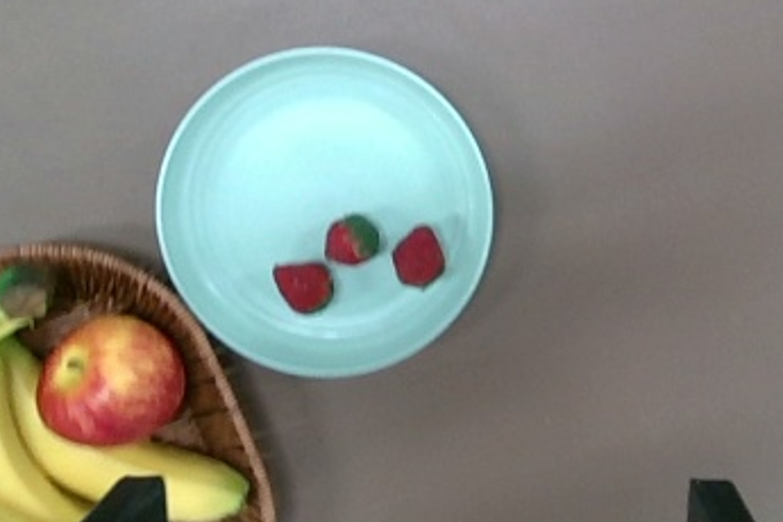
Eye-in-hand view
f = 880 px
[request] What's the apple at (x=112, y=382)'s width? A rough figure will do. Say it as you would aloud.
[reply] three inches
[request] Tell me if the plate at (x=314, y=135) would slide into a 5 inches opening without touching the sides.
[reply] no
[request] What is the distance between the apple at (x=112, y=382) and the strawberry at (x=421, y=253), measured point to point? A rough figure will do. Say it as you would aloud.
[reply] seven inches
